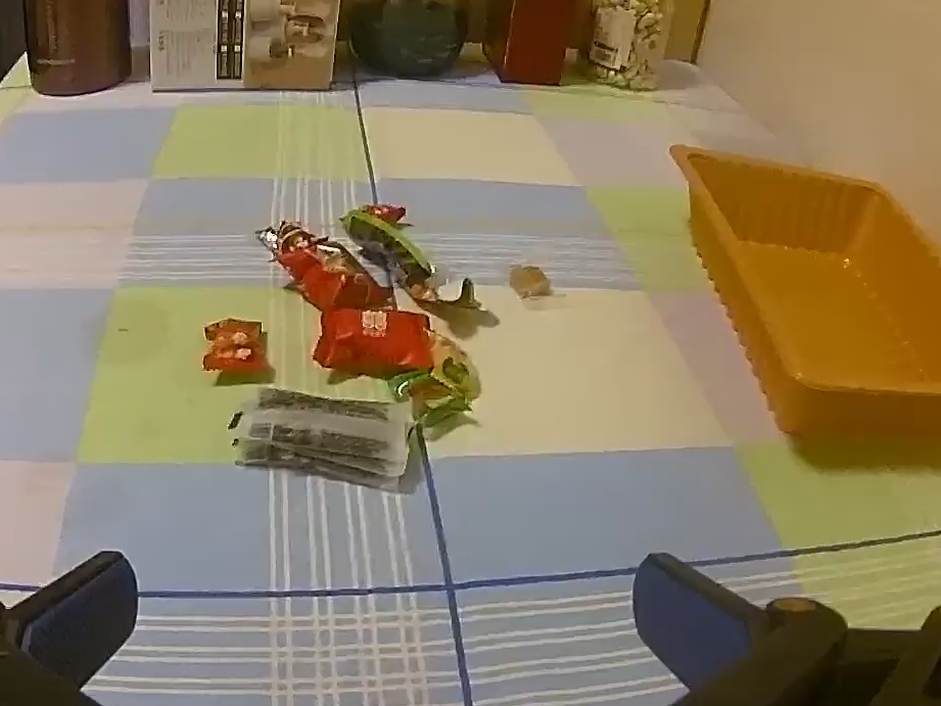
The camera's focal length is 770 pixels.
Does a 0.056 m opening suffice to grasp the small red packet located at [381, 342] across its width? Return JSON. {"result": true}
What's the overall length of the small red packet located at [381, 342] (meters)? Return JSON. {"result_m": 0.062}
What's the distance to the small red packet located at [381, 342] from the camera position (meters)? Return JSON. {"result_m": 0.409}
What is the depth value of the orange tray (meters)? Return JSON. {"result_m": 0.476}
